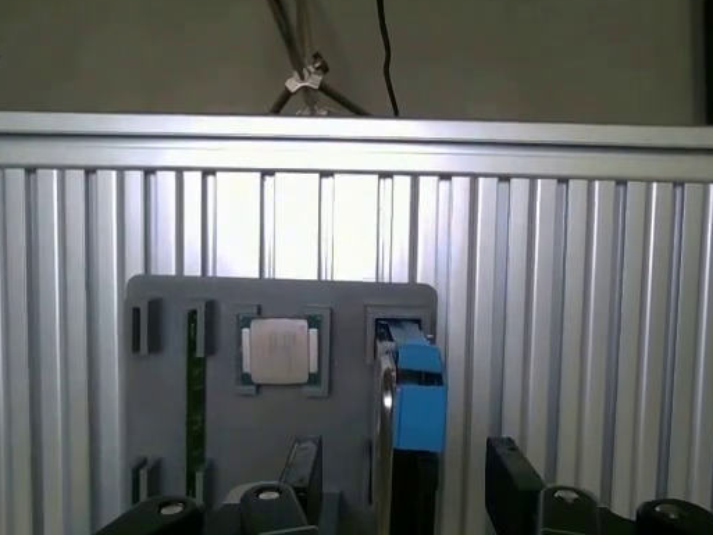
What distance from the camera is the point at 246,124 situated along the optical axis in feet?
1.209

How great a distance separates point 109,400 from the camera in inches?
14.64

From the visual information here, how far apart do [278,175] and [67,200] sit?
14.2 centimetres

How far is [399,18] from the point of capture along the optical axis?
1.154m

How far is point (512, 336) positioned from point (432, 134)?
0.146m

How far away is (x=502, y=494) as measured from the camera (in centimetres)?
12.7

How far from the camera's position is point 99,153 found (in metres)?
0.370

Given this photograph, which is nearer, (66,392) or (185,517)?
(185,517)

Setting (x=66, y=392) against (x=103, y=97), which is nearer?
(x=66, y=392)

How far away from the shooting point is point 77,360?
372mm

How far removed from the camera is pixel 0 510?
374 millimetres

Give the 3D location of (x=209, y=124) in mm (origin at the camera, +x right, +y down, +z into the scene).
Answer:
(-97, -94, 369)

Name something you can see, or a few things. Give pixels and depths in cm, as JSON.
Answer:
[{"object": "dull grey-brown floor", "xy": [544, 40], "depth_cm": 115.4}]

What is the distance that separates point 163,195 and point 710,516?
0.347 meters

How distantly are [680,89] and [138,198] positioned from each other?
117.8 centimetres

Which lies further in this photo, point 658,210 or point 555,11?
point 555,11

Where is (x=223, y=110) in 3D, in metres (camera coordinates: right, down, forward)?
(-0.275, -0.323, 1.153)

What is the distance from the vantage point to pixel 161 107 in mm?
1159
